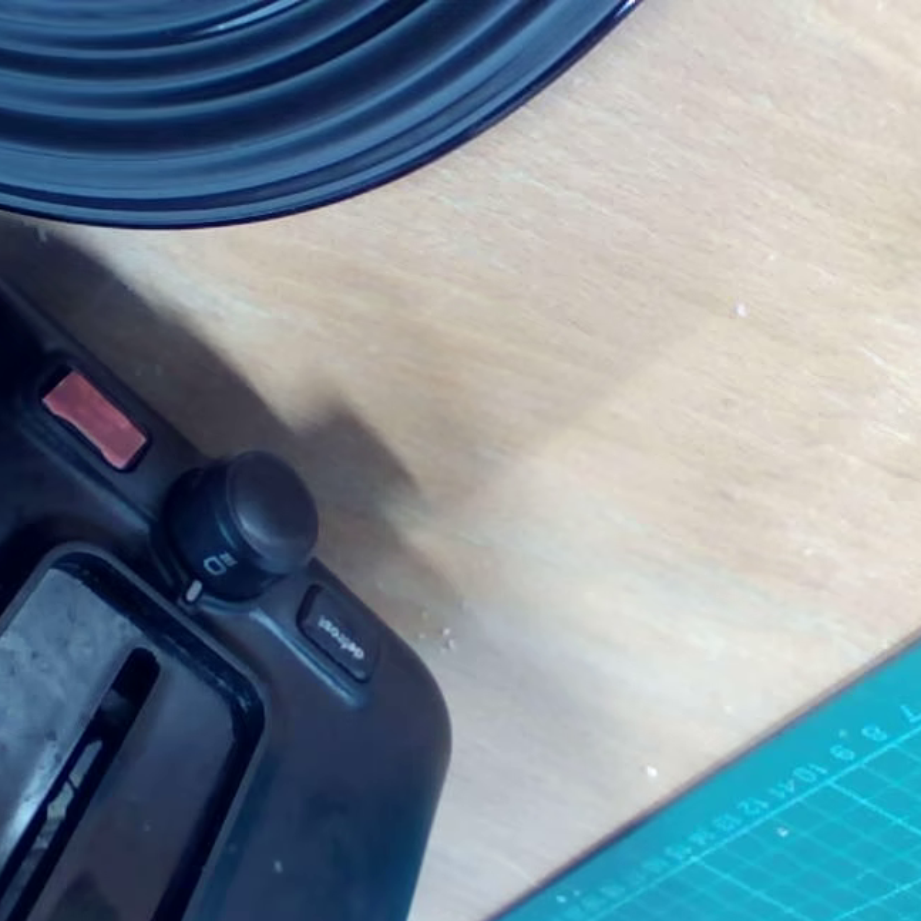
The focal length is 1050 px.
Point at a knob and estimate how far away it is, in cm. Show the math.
Pixel: (238, 503)
Opposite edges: (181, 561), (304, 483)
Span in the image = √((304 − 181)² + (561 − 483)²) = 146 px
True span ≈ 3.9 cm
Distance = focal length × true span ÷ span in the image = 1050 × 3.9 ÷ 146 = 28.0 cm
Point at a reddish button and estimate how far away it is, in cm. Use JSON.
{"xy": [73, 400], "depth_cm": 27.0}
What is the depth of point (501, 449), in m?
0.317
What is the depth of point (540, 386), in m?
0.299
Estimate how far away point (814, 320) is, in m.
0.264
